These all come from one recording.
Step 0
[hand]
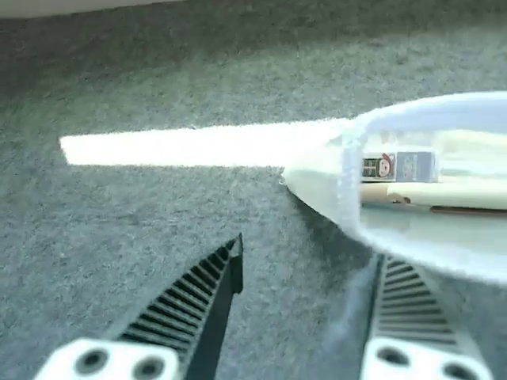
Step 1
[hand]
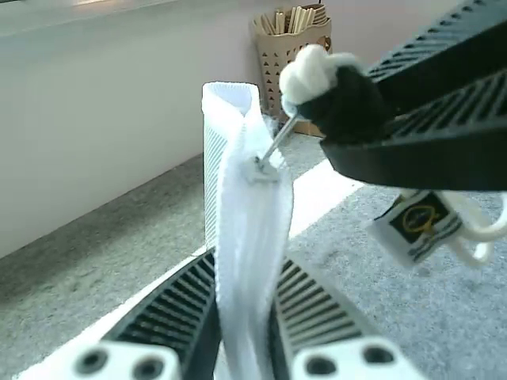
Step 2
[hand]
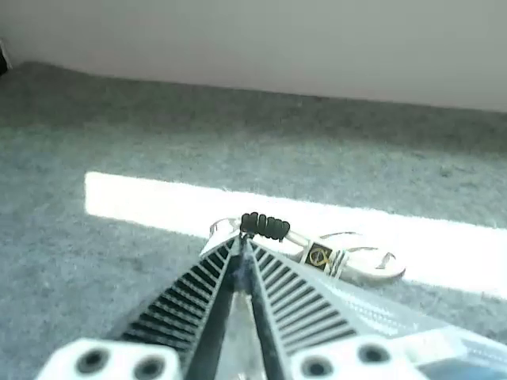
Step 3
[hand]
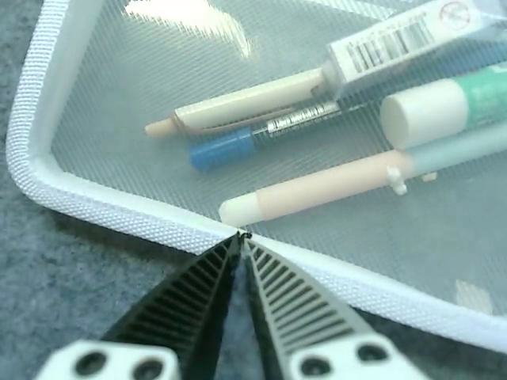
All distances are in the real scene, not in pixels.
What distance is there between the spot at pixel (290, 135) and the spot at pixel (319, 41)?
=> It comes to 42 mm.
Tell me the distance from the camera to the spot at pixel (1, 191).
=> About 137 mm from the camera.
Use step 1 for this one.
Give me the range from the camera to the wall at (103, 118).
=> Roughly 495 mm from the viewpoint.
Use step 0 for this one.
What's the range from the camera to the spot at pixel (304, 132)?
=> 314 mm.
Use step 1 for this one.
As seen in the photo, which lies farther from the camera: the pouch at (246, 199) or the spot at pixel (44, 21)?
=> The spot at pixel (44, 21), by depth.
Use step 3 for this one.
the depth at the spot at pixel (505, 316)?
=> That's 140 mm.
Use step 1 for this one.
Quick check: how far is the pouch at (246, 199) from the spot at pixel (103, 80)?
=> Looks like 453 mm.
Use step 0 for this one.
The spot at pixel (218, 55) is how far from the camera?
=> It's roughly 377 mm from the lens.
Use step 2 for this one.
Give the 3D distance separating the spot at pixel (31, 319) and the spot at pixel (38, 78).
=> 485 mm
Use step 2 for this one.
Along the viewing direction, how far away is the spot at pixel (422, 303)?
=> Its depth is about 266 mm.
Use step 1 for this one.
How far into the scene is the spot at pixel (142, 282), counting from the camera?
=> Depth: 378 mm.
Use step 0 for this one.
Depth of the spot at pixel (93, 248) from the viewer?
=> Depth: 275 mm.
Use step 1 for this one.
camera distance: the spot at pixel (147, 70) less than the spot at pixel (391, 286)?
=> no
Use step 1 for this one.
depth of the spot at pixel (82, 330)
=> The spot at pixel (82, 330) sits about 332 mm away.
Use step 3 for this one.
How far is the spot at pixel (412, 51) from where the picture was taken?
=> It's 149 mm away.
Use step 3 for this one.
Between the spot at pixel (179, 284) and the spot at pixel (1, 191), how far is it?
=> Close to 86 mm.
